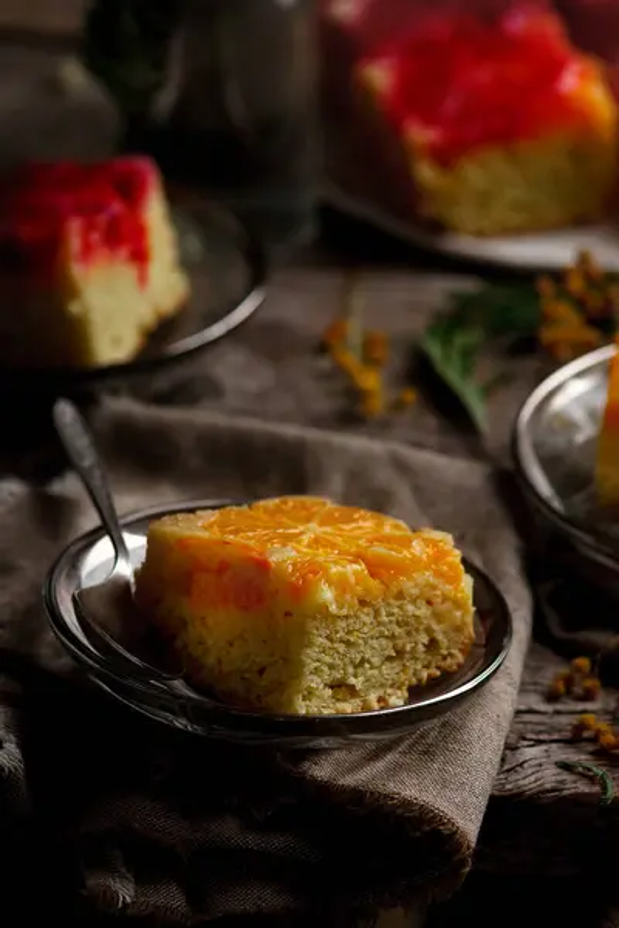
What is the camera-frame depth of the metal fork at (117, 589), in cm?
84.1
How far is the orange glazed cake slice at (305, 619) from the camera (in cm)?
81.5
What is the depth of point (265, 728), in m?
0.803
